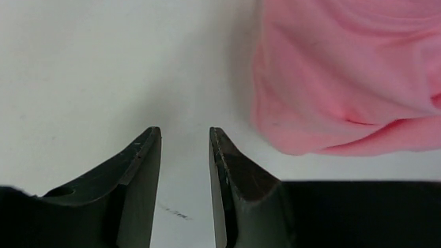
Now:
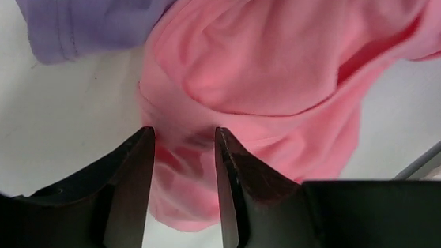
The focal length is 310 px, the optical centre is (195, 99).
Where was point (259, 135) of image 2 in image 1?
[398, 9]
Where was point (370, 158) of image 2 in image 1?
out of view
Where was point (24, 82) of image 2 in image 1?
out of view
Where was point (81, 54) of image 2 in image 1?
out of view
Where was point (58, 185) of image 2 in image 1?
on the gripper
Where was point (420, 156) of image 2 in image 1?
out of view
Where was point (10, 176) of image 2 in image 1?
[119, 59]
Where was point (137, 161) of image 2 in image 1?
on the gripper
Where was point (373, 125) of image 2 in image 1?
out of view
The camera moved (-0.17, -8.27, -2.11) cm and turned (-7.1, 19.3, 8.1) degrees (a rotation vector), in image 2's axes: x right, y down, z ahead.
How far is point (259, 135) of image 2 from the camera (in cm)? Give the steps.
Same point in image 1: (398, 9)
Lens distortion: small
With the camera's turn undone = (398, 9) rotated by (7.1, -19.3, -8.1) degrees = (263, -38)
Disparity in y = -38 - 135 = -173 px
Pixels from centre = -38 - 99 = -137 px
Depth = (focal length · move down - pixels from centre · move ahead) / disparity = (310 · (-8.27) - (-137) · (-2.11)) / (-173) = (-2563.7 - 289.07) / (-173) = -2852.77 / (-173) = 16.5 cm
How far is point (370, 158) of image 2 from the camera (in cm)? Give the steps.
Same point in image 1: out of view, so can't triangulate
Depth by eye ≈ 23.6 cm
